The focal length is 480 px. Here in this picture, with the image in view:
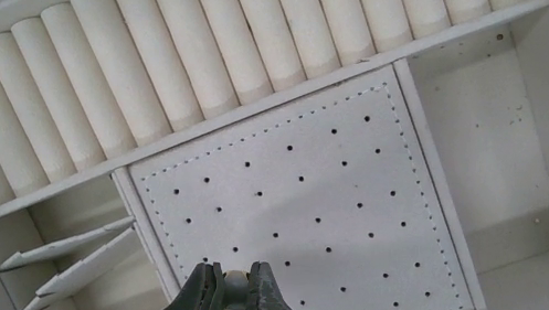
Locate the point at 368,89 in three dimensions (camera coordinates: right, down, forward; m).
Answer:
(0.032, -0.022, 0.166)

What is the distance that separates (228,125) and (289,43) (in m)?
0.04

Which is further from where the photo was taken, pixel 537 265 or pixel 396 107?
pixel 537 265

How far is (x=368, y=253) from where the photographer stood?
0.566ft

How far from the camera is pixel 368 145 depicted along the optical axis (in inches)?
6.62

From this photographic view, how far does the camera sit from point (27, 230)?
203 mm

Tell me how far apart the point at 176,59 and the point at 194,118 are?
0.02 meters

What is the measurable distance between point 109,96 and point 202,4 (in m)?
0.05

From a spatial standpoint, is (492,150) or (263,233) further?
(492,150)

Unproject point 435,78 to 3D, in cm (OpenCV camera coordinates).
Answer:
(6.5, -3.0, 19.5)

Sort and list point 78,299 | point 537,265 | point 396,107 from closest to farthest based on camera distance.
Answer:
1. point 396,107
2. point 537,265
3. point 78,299

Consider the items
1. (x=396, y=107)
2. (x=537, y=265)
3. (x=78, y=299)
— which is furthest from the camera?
(x=78, y=299)

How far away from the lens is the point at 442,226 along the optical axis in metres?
0.17

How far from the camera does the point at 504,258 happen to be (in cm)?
20.2

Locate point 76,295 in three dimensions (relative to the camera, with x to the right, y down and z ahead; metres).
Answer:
(-0.092, 0.065, 0.214)

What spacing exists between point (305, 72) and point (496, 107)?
0.270ft

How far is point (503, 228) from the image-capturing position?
201 mm

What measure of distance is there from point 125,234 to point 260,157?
58 millimetres

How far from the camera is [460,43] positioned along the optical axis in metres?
0.19

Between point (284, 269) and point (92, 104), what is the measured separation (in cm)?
9.5

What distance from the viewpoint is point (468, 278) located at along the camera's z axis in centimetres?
17.0

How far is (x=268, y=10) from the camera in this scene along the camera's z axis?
6.72 inches

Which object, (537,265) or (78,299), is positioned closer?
(537,265)
